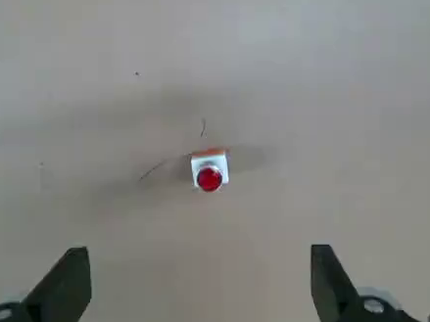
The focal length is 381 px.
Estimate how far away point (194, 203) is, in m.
0.460
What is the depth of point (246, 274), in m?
0.473
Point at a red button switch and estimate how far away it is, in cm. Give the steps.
Position in the image: (208, 171)
Edges: (209, 165), (209, 190)
Apparent size = 190 − 165 = 25 px
Physical size ≈ 2.5 cm
Depth = focal length × physical size / apparent size = 381 × 2.5 / 25 = 38.1 cm
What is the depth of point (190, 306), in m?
0.479
